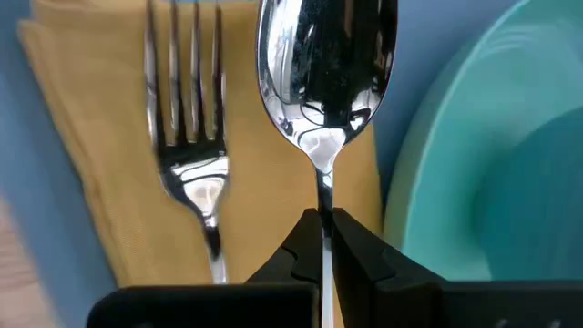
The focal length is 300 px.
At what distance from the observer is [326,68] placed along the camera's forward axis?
3.56 inches

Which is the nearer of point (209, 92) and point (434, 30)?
point (209, 92)

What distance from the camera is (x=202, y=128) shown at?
0.350ft

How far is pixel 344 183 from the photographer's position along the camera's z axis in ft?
0.47

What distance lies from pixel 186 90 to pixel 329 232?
0.07 meters

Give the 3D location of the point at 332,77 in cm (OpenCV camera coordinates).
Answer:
(1.2, -2.8, 9.2)

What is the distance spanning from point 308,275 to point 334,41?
0.07 metres

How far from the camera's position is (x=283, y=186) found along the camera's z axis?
0.414 ft

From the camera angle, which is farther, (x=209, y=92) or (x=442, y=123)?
(x=442, y=123)

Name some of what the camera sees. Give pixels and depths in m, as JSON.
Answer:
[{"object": "yellow napkin", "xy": [101, 155], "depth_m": 0.091}, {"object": "silver spoon", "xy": [328, 64], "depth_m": 0.090}, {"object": "fork", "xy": [193, 157], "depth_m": 0.107}]

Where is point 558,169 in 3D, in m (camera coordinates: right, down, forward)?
(0.119, 0.001, 0.131)

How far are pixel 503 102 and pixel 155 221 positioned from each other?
7.92 inches

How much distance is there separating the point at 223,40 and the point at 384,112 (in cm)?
8.5

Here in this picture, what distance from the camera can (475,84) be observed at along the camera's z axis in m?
0.16

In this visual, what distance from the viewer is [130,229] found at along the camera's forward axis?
99 mm

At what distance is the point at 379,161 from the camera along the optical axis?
152 mm

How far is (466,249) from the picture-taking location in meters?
0.19

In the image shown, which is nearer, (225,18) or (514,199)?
(225,18)
